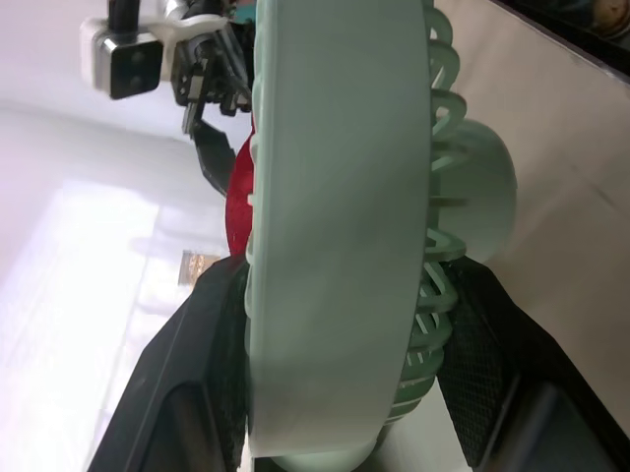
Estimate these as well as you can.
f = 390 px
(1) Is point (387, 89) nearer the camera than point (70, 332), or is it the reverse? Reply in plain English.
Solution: Should be point (387, 89).
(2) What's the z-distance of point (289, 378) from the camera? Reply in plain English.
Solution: The depth is 64 mm.
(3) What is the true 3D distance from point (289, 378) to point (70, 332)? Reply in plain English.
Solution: Roughly 965 mm.
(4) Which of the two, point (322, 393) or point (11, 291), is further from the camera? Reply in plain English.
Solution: That would be point (11, 291).
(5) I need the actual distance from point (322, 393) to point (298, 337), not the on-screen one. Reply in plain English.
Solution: ~13 mm
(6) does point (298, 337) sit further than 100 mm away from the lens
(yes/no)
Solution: no
